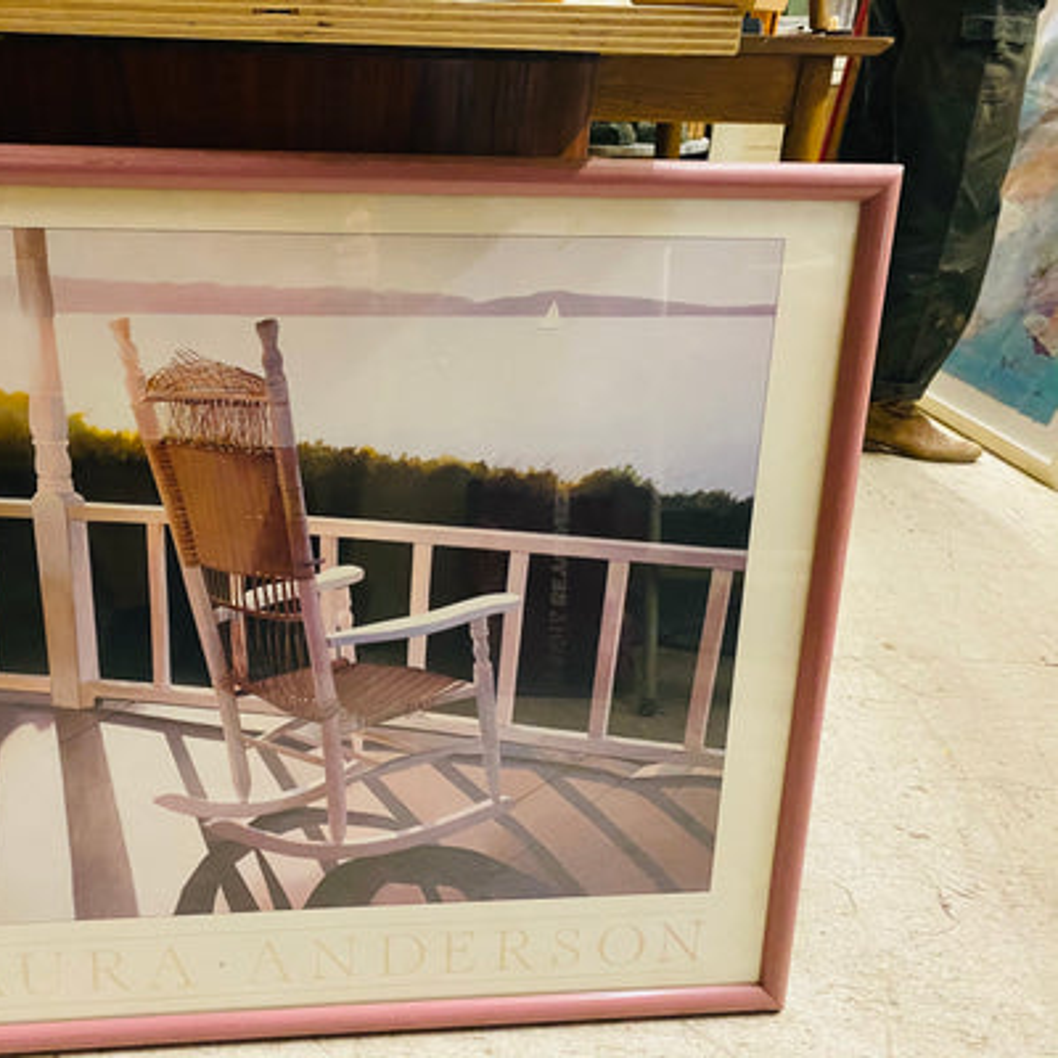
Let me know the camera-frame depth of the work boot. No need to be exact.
From the lens, the work boot is about 2.9 metres away.

